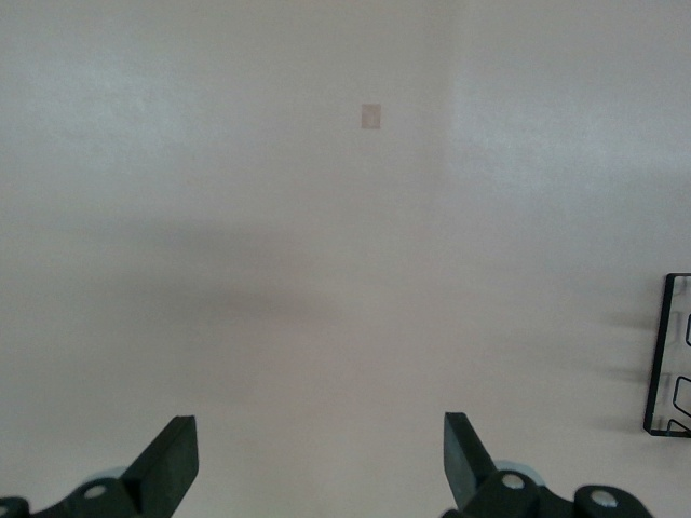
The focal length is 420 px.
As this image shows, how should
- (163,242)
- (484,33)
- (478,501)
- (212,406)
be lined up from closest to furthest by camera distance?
(478,501) → (484,33) → (163,242) → (212,406)

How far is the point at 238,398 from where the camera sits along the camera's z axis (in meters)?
0.602

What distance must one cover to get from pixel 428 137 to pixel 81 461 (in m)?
0.697

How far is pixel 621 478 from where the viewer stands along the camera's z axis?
1.937ft

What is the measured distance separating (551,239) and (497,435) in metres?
0.285

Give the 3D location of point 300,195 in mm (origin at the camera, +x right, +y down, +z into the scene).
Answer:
(-63, -88, 544)

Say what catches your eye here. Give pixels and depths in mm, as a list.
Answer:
- black cup holder (668, 357): 552 mm

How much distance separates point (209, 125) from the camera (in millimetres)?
534

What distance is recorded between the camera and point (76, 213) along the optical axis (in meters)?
0.566

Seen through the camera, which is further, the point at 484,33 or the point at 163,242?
the point at 163,242

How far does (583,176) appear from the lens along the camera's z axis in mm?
519

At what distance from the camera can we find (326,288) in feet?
1.852

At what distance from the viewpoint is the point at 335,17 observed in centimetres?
50.2

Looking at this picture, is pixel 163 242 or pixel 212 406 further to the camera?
pixel 212 406

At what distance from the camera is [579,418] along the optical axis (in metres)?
0.578

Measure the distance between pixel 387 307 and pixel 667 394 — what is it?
39.8cm

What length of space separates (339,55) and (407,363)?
409mm

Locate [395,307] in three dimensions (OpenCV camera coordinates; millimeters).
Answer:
(63, 58, 564)
